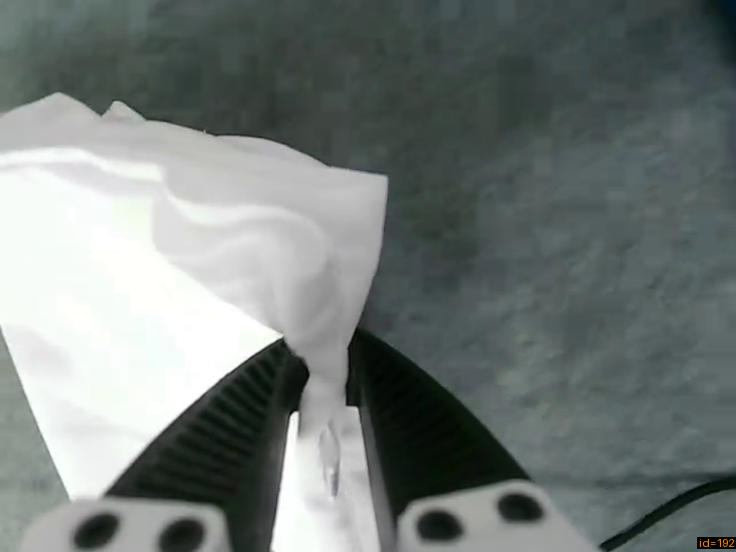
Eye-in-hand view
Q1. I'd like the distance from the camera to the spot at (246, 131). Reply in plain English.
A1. The spot at (246, 131) has a depth from the camera of 164 millimetres.

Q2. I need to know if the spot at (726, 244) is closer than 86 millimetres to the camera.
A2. Nope.

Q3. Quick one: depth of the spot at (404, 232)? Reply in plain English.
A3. The picture puts the spot at (404, 232) at a depth of 168 millimetres.

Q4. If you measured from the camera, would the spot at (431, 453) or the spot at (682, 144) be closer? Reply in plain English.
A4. Of the spot at (431, 453) and the spot at (682, 144), the one in front from the camera's view is the spot at (431, 453).

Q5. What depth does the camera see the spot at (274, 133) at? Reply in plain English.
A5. The depth of the spot at (274, 133) is 163 millimetres.

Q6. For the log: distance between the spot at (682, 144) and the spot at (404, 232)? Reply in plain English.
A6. A string stretched from the spot at (682, 144) to the spot at (404, 232) would measure 82 millimetres.

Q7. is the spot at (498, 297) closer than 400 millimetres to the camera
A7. Yep.

